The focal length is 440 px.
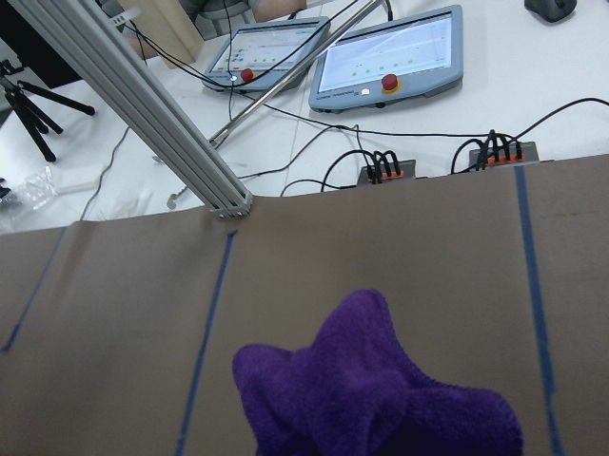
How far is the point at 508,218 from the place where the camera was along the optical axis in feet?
1.667

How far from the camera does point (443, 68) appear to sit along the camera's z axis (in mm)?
784

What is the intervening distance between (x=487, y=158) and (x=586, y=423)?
1.170 feet

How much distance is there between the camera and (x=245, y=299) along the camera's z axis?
59.3 centimetres

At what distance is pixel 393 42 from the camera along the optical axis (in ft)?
2.896

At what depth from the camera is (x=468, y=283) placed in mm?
486

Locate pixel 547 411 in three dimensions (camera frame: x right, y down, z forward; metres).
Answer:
(0.218, 0.167, 0.395)

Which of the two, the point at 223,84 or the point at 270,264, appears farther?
the point at 223,84

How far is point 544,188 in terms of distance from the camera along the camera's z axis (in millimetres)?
510

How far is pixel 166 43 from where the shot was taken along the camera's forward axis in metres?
1.195

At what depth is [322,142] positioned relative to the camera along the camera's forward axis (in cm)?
85.3

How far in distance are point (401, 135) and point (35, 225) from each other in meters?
0.915

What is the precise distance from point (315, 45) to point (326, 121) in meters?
0.230

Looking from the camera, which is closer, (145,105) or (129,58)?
(129,58)

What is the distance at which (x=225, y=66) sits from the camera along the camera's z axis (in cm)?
109.2

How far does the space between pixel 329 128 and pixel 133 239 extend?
42.0 centimetres

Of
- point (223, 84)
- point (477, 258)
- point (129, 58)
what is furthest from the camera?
point (223, 84)

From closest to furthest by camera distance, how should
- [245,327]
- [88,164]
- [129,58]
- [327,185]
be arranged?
1. [129,58]
2. [245,327]
3. [327,185]
4. [88,164]

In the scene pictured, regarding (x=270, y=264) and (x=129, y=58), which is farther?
(x=270, y=264)

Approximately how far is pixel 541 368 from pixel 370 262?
0.214 meters

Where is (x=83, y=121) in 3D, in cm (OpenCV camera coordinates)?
(-65.9, -31.3, 130.2)

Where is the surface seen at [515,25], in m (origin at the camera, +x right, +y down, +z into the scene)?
(0.387, -0.372, 0.810)

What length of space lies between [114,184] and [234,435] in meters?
0.758
